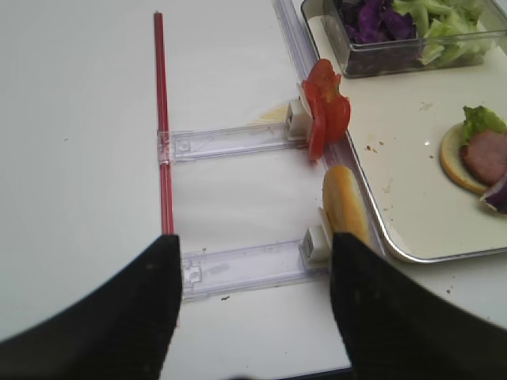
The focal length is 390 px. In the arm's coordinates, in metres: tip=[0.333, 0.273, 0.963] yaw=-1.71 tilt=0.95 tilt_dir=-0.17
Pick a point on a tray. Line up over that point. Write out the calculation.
Tray: pixel (430, 221)
Spot straight below the gripper: (244, 358)
Error right in the image ~ 0.170 m
Error up in the image ~ 0.113 m
Image right, in the arm's axes = (cos(yaw), sin(yaw)) = (cos(-1.71), sin(-1.71)) = (-0.139, -0.990)
Image up, in the arm's axes = (-sin(yaw), cos(yaw)) = (0.990, -0.139)
Move = error right * image right + error up * image up = 0.170 * (-0.139, -0.990) + 0.113 * (0.990, -0.139) = (0.088, -0.184) m
New position = tip + move = (0.333, 0.273) + (0.088, -0.184) = (0.421, 0.089) m
Length of the move = sqrt(0.088**2 + (-0.184)**2) = 0.204 m
Lined up before the move (within 0.02 m)? 0.204 >= 0.02, so no
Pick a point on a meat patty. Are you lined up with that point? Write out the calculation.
Meat patty: pixel (485, 154)
Spot straight below the gripper: (244, 358)
Error right in the image ~ 0.222 m
Error up in the image ~ 0.166 m
Image right, in the arm's axes = (cos(yaw), sin(yaw)) = (cos(-1.71), sin(-1.71)) = (-0.139, -0.990)
Image up, in the arm's axes = (-sin(yaw), cos(yaw)) = (0.990, -0.139)
Move = error right * image right + error up * image up = 0.222 * (-0.139, -0.990) + 0.166 * (0.990, -0.139) = (0.133, -0.243) m
New position = tip + move = (0.333, 0.273) + (0.133, -0.243) = (0.466, 0.030) m
Length of the move = sqrt(0.133**2 + (-0.243)**2) = 0.277 m
Lined up (within 0.02 m)? 0.277 >= 0.02, so no
